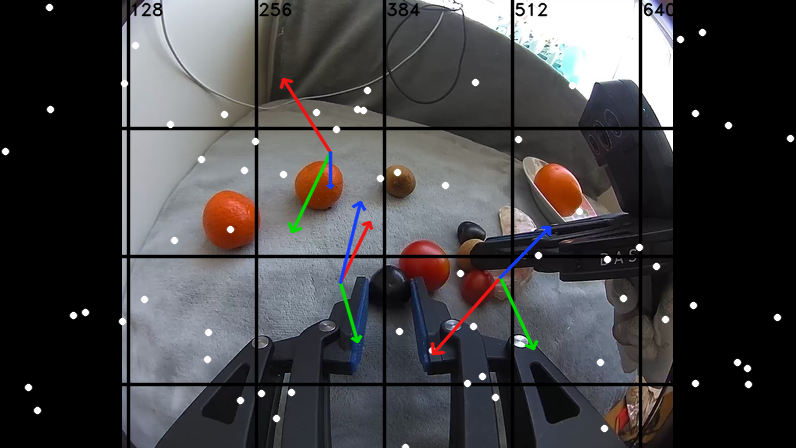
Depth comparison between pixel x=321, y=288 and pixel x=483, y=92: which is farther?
Pixel x=483, y=92

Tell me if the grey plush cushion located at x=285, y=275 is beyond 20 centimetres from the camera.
No

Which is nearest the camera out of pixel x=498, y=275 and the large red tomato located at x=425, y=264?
The large red tomato located at x=425, y=264

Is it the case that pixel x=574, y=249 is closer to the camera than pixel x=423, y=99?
Yes

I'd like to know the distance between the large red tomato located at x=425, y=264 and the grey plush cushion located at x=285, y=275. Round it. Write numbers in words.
Eight centimetres

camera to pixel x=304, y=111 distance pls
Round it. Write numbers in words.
Twenty-five centimetres

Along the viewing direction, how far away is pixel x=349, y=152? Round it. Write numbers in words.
Twenty-one centimetres

